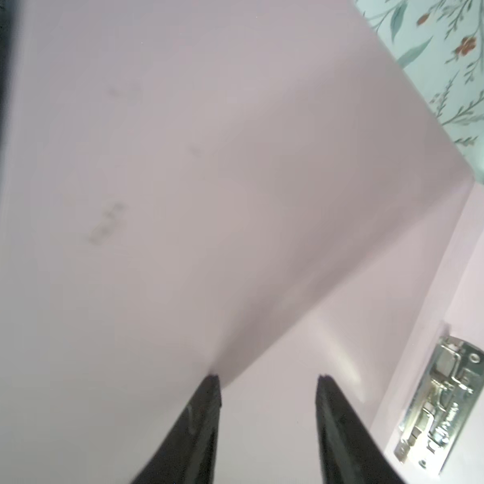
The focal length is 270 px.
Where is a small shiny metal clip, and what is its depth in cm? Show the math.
Location: (461, 365)
Edge pixels: (411, 462), (470, 344)
Span in the image = √((470 − 411)² + (462 − 344)²) = 132 px
Actual span ≈ 10.1 cm
Depth = focal length × actual span ÷ span in the image = 270 × 10.1 ÷ 132 = 20.7 cm
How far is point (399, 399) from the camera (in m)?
0.22
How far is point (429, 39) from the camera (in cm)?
23.2
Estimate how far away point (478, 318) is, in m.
0.19
